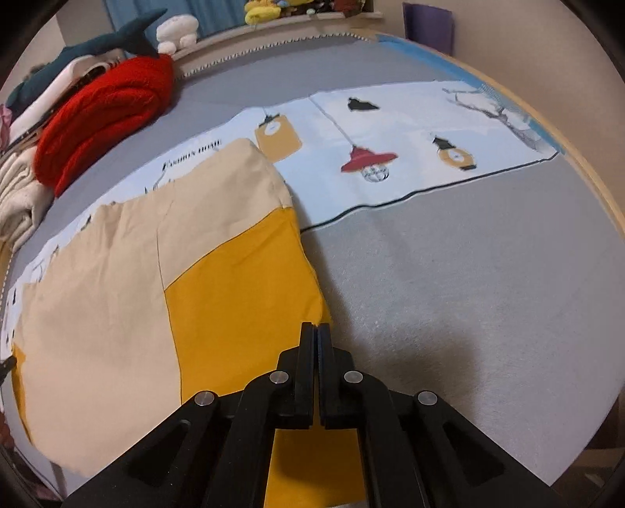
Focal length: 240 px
From the camera's viewpoint, the closer of the spot at pixel (328, 423) and the spot at pixel (436, 351) is the spot at pixel (328, 423).
The spot at pixel (436, 351) and the spot at pixel (250, 70) are 84 centimeters apart.
The range from the camera to the spot at pixel (447, 219) is 22 centimeters.
From the viewpoint of this photo, the spot at pixel (259, 281) is 17 centimeters away.
Comparing the spot at pixel (357, 63) with the spot at pixel (366, 330), the nearer to the camera is the spot at pixel (366, 330).
